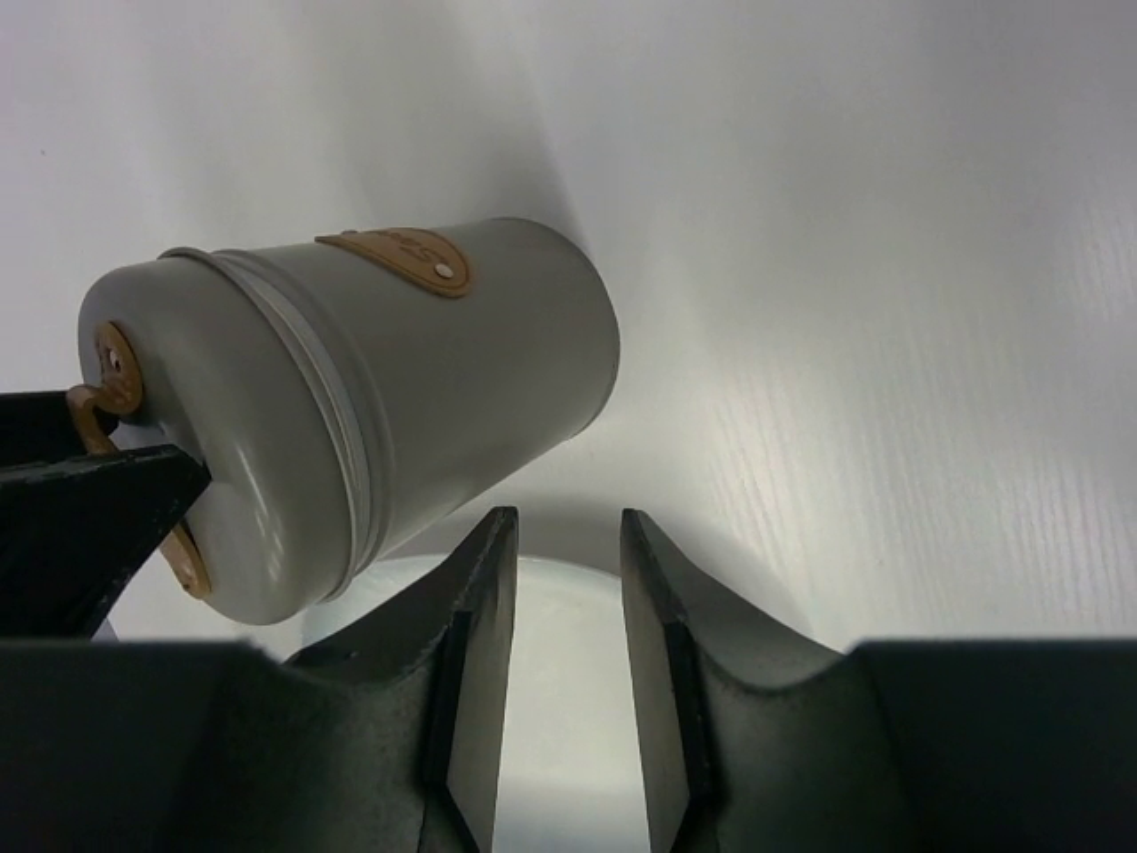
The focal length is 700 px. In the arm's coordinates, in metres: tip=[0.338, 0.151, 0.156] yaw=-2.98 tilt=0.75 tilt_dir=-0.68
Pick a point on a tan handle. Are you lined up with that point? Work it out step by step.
Tan handle: at (119, 391)
Where the gripper would land if it went straight down: (769, 379)
Offset right in the picture ~ -0.111 m
Offset up in the picture ~ 0.021 m
Picture right, in the arm's axes = (cos(yaw), sin(yaw)) = (cos(-2.98), sin(-2.98)) = (-0.987, -0.161)
Picture up, in the arm's axes = (-sin(yaw), cos(yaw)) = (0.161, -0.987)
Move = offset right * picture right + offset up * picture up = -0.111 * (-0.987, -0.161) + 0.021 * (0.161, -0.987) = (0.113, -0.003) m
New position = tip + move = (0.338, 0.151) + (0.113, -0.003) = (0.451, 0.148) m
Length of the move = sqrt(0.113**2 + (-0.003)**2) = 0.113 m
Lined up (within 0.02 m)? 0.113 >= 0.02, so no
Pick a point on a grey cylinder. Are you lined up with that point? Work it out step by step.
Grey cylinder: at (349, 400)
Where the gripper would land if it went straight down: (769, 379)
Offset right in the picture ~ -0.049 m
Offset up in the picture ~ 0.024 m (measured parallel to the ground, though from here the point appears below the landing spot)
Picture right, in the arm's axes = (cos(yaw), sin(yaw)) = (cos(-2.98), sin(-2.98)) = (-0.987, -0.161)
Picture up, in the arm's axes = (-sin(yaw), cos(yaw)) = (0.161, -0.987)
Move = offset right * picture right + offset up * picture up = -0.049 * (-0.987, -0.161) + 0.024 * (0.161, -0.987) = (0.052, -0.016) m
New position = tip + move = (0.338, 0.151) + (0.052, -0.016) = (0.390, 0.135) m
Length of the move = sqrt(0.052**2 + (-0.016)**2) = 0.054 m
Lined up (within 0.02 m)? 0.054 >= 0.02, so no
